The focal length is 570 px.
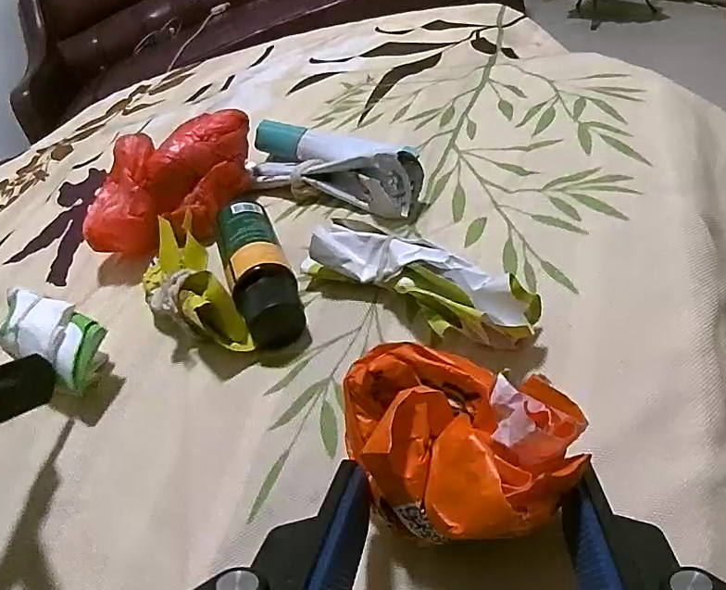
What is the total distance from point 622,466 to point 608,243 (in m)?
0.079

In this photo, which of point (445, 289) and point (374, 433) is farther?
point (445, 289)

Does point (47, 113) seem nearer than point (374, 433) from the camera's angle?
No

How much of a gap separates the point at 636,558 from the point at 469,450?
0.036m

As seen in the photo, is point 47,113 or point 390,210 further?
point 47,113

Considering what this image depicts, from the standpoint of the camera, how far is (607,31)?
1.823 meters

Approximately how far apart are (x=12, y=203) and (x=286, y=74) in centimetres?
25.3

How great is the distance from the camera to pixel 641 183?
19.0 centimetres

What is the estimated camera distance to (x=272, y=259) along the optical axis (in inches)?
7.59

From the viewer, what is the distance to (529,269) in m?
0.174

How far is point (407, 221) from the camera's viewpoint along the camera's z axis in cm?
21.5

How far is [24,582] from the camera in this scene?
148 mm

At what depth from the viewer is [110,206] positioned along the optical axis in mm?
248

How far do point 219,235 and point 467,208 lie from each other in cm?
9.5

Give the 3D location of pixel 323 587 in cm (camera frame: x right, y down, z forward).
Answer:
(-0.8, 4.5, 8.1)

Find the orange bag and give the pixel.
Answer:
(463, 447)

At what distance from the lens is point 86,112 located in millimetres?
632

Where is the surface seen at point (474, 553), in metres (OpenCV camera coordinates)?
(0.024, 0.058, 0.118)
